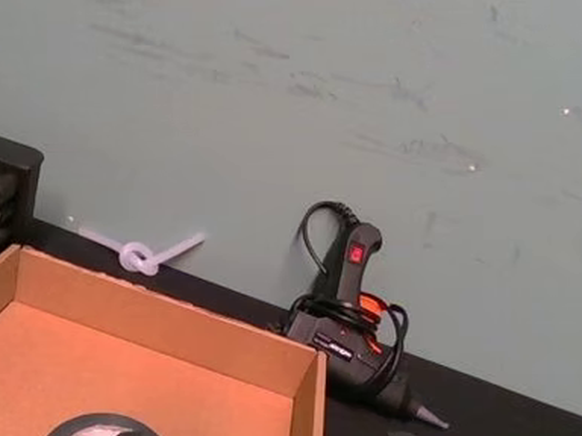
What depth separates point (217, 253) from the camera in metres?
0.450

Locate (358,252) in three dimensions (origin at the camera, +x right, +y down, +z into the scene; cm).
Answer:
(4.4, 2.3, 39.8)

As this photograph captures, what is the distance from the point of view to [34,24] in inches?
16.04

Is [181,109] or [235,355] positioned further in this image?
[181,109]

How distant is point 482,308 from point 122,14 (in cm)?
32.2

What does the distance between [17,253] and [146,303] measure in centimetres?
8.3

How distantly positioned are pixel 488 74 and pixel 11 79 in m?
0.324

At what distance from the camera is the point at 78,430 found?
0.254 m

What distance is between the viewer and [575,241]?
41.3cm

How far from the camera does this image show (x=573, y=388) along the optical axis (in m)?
0.454

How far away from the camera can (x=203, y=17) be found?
0.390 metres

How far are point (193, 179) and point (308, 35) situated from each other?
12.6 cm

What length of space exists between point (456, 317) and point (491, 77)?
17.0 centimetres

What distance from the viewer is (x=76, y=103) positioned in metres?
0.423

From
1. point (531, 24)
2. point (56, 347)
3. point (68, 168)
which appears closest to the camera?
point (56, 347)

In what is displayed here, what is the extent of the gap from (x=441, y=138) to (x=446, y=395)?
0.592ft

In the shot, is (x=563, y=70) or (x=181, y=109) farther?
(x=181, y=109)

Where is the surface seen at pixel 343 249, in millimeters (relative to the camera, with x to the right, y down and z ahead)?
(34, 21, 402)

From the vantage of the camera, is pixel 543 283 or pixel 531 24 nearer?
pixel 531 24

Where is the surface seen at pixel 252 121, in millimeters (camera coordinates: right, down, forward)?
(-27, -64, 409)

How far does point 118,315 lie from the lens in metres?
0.356

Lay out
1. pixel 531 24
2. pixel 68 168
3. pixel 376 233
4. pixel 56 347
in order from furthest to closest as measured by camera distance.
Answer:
pixel 68 168 > pixel 376 233 > pixel 531 24 > pixel 56 347

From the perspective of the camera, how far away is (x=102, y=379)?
0.325 meters
